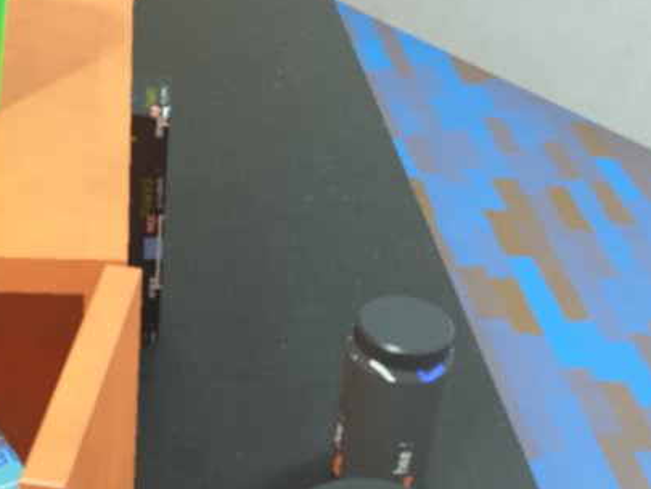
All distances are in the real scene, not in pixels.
1. how far apart the point at (x=225, y=364) and the point at (x=100, y=431)
My estimate is 17.0 inches.
2. What depth would a depth sensor at the camera report for the point at (x=417, y=404)?
About 28.9 inches from the camera.
3. Compared to the point at (x=100, y=431), how much farther from the lens is the point at (x=222, y=205)?
Around 24.1 inches, I think.
4. How far do you reckon the point at (x=511, y=287) is from the point at (x=574, y=420)?
About 15.9 inches.
